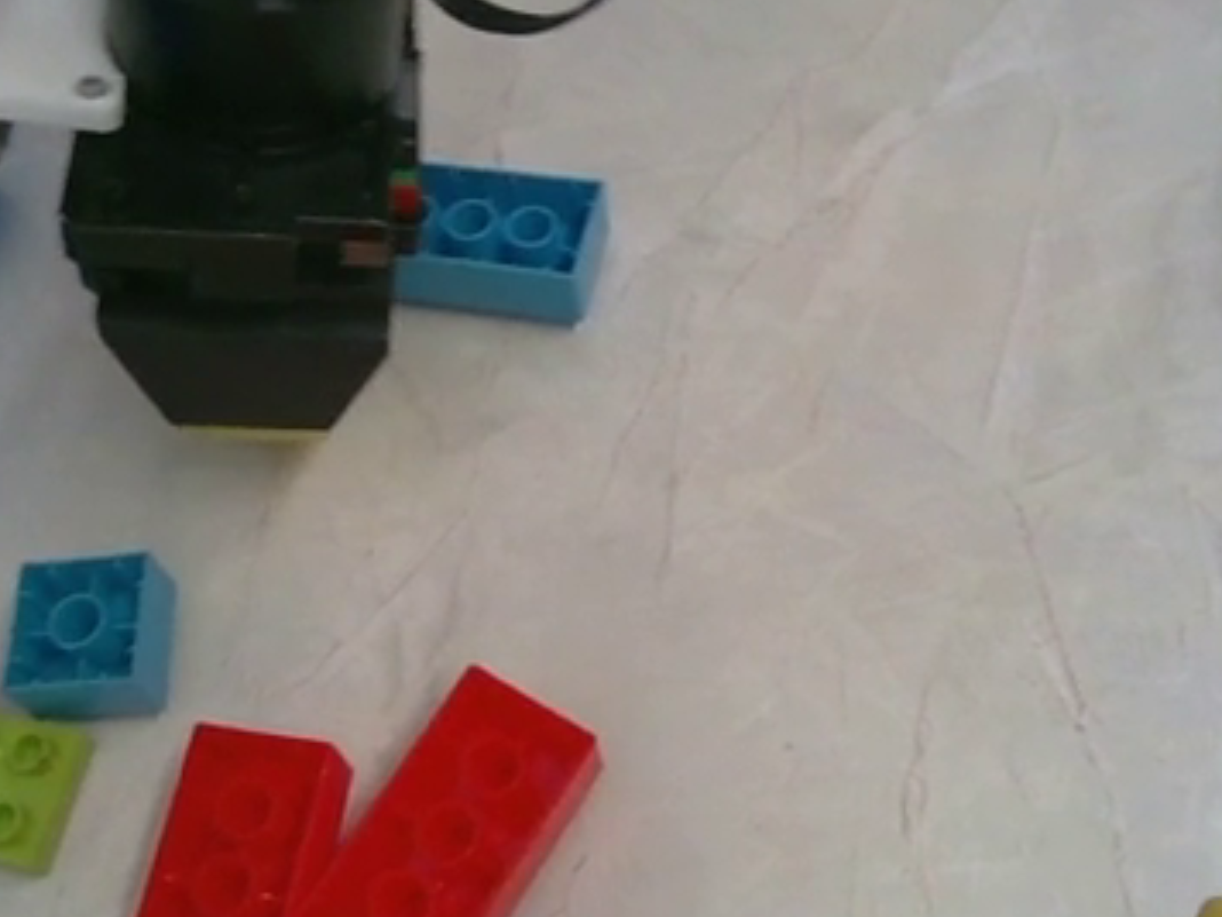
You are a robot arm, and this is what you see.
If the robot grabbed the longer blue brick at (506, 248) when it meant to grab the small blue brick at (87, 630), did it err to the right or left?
Right
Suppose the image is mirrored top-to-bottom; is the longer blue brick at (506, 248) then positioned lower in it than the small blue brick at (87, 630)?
Yes
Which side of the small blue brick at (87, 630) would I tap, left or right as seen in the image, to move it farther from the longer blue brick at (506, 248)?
Right
